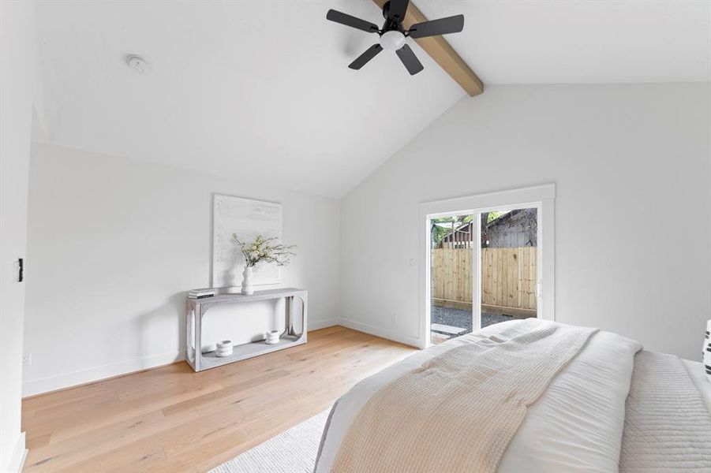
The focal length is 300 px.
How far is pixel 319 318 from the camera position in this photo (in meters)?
4.77

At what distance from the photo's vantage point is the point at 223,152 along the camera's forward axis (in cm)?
339

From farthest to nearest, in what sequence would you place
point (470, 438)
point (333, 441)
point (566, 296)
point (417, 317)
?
point (417, 317) → point (566, 296) → point (333, 441) → point (470, 438)

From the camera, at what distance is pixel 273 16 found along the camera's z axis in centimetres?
221

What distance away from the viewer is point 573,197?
2.81 metres

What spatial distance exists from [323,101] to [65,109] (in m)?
2.21

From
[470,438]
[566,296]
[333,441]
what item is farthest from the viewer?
[566,296]

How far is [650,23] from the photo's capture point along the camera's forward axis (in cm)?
179

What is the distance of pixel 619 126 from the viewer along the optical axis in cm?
258

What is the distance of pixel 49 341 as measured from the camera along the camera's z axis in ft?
8.63

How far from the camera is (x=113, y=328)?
294cm

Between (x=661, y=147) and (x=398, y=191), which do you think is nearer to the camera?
(x=661, y=147)

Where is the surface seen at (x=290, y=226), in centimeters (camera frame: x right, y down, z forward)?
(-96, -15, 442)

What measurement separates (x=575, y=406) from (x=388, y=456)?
26.2 inches

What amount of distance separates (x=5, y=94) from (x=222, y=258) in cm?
250

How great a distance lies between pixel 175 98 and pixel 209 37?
70cm

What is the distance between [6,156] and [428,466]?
2163 mm

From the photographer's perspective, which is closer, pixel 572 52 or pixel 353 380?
pixel 572 52

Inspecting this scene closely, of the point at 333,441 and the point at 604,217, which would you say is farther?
the point at 604,217

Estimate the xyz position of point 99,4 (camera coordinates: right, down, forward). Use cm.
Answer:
(-163, -148, 192)

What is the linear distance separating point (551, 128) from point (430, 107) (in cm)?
134

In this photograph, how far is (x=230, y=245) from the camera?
12.4 feet

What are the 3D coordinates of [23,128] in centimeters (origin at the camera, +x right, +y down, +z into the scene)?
(-184, -60, 167)
